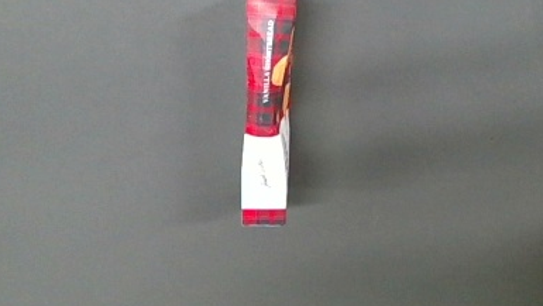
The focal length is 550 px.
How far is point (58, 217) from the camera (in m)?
0.606
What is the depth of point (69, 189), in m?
0.596
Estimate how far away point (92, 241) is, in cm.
61.6
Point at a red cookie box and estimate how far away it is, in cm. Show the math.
Position in the image: (268, 106)
Edge pixels: (247, 104), (289, 105)
Size in the image = √((289 - 247)² + (105 - 104)²) = 42 px
Actual size ≈ 3.9 cm
Depth = focal length × actual size / size in the image = 550 × 3.9 / 42 = 51.1 cm
